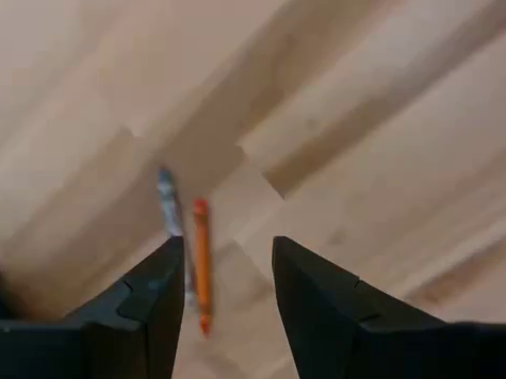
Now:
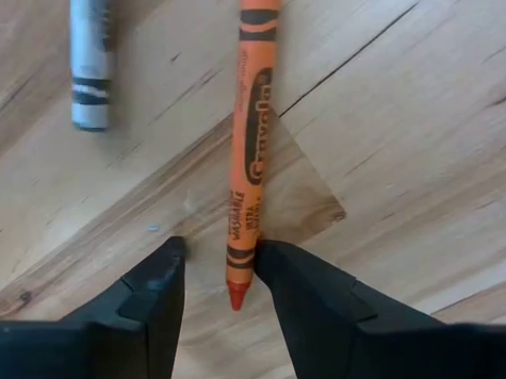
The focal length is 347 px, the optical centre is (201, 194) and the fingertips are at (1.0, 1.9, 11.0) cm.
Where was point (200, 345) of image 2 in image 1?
[212, 360]
